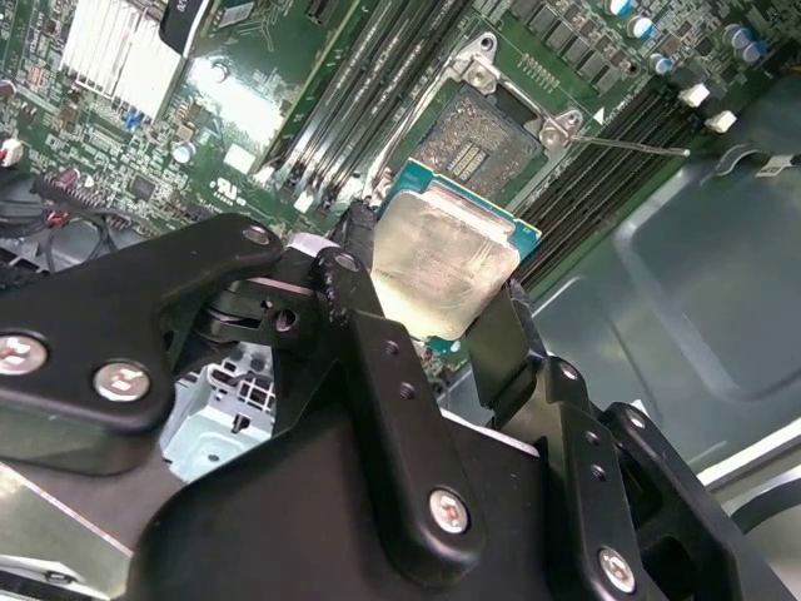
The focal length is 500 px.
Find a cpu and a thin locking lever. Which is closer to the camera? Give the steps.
Cpu: at (441, 257), depth ≈ 14.2 cm
Thin locking lever: at (662, 150), depth ≈ 24.3 cm
Compare the depths: 14.2 < 24.3
Closer to the camera: cpu
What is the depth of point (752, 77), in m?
0.228
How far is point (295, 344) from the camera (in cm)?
10.8
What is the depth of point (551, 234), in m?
0.275
